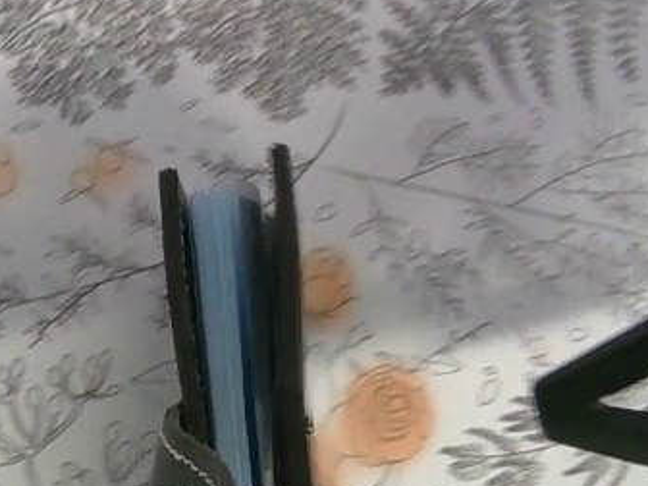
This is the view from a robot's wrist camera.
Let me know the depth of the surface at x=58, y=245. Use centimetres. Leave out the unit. 20.1
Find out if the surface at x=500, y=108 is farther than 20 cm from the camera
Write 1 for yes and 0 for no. 1
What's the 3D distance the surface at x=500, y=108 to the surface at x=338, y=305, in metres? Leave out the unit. 0.090
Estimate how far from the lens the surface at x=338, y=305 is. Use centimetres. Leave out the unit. 23.4
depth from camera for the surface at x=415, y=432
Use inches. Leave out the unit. 9.3
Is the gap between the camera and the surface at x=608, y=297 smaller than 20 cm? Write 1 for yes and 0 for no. 0
